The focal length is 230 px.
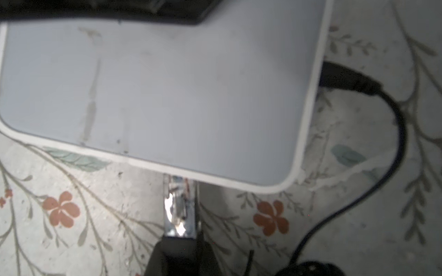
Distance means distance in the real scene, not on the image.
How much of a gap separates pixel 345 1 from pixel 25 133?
12.6cm

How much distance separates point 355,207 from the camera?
0.104 metres

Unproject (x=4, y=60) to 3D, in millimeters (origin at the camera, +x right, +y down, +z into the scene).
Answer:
(-73, -24, 67)

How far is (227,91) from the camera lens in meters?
0.075

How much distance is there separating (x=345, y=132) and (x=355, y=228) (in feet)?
0.118

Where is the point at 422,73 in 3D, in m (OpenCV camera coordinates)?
(0.075, -0.024, 0.101)

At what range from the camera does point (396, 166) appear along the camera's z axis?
0.340 ft

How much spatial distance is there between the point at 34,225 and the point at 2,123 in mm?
48

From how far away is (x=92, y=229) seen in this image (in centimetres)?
9.5

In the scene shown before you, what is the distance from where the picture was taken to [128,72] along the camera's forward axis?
0.070 meters

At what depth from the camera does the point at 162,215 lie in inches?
3.81

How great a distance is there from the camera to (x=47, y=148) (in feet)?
0.292

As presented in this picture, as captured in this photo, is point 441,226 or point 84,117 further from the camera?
point 441,226

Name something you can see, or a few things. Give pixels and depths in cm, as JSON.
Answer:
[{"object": "white switch", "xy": [158, 88], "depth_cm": 7.2}]

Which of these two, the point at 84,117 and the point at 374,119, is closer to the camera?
the point at 84,117

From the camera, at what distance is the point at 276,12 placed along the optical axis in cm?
7.5

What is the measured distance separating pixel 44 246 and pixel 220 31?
0.109 m
